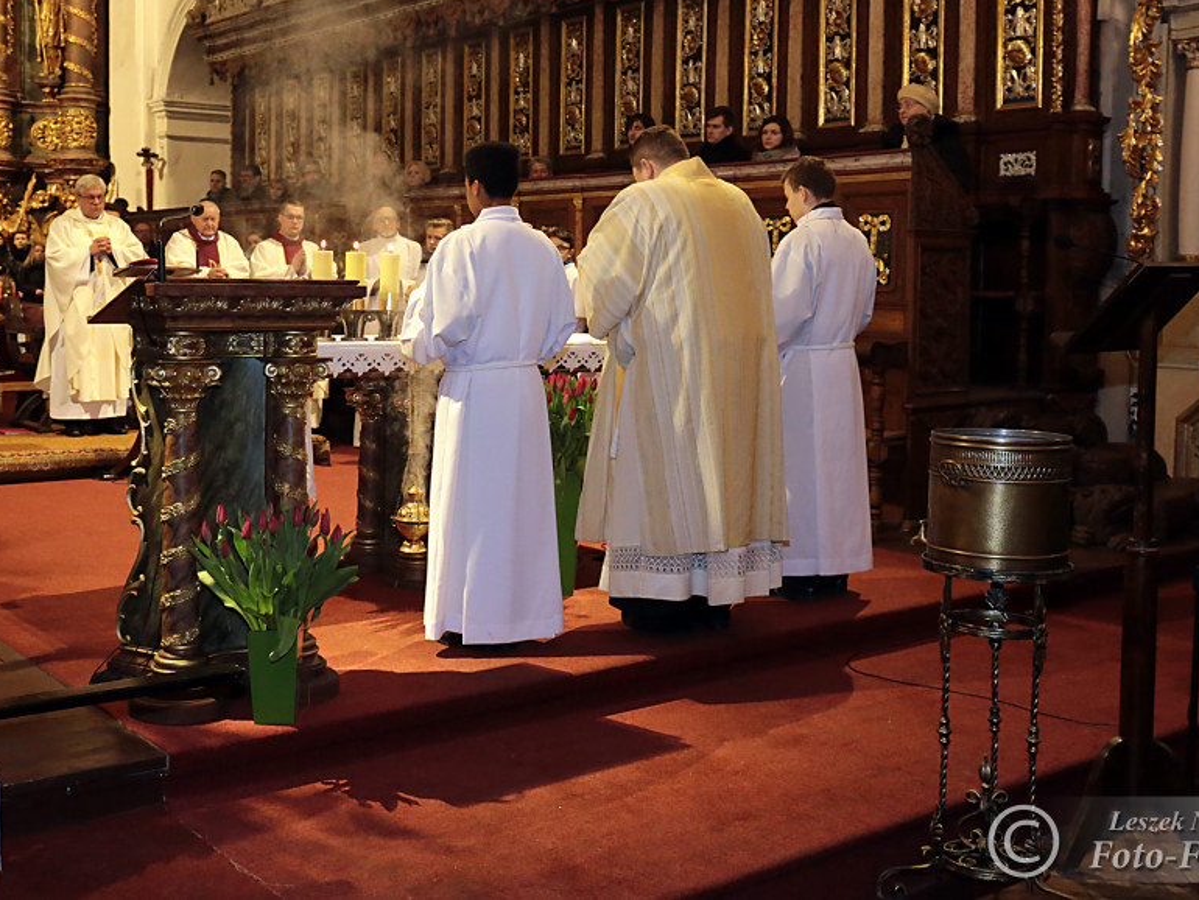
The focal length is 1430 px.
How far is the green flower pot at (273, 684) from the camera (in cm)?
403.1
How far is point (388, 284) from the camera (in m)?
6.379
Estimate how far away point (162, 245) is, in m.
4.223
